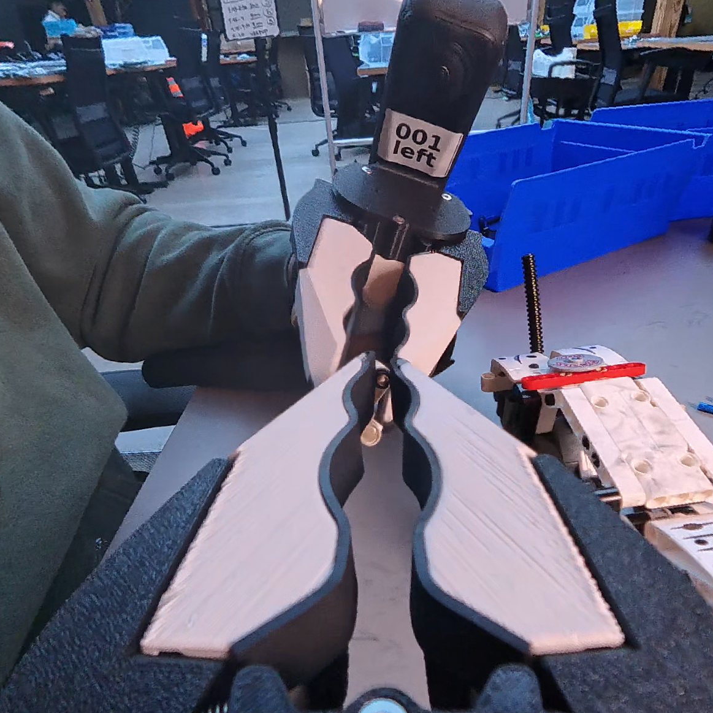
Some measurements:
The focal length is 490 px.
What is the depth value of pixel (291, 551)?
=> 74 mm from the camera.
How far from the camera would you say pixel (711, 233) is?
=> The camera is 537 mm from pixel (711, 233).
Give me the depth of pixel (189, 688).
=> I'd say 56 mm.
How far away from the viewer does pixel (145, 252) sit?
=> About 396 mm.
